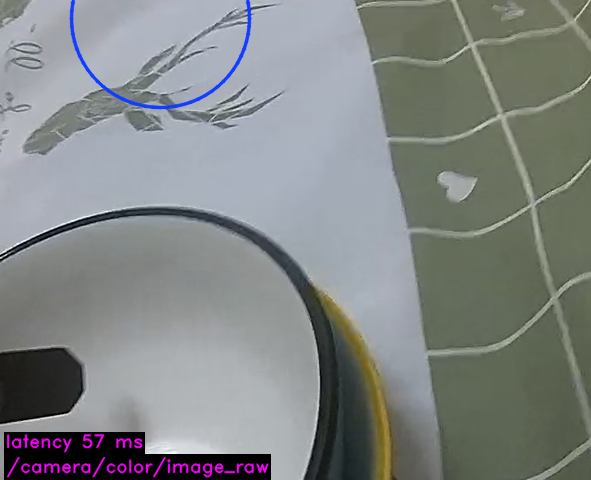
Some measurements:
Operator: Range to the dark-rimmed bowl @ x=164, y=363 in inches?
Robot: 6.4 inches
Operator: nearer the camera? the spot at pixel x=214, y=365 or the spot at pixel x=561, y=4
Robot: the spot at pixel x=214, y=365
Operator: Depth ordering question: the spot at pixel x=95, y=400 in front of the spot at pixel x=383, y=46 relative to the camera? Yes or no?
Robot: yes
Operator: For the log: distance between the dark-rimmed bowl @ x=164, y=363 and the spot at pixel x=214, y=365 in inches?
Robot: 0.7 inches
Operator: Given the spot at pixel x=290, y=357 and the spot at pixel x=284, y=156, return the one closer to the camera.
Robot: the spot at pixel x=290, y=357
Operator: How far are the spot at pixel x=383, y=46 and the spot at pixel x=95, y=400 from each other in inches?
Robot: 8.3 inches
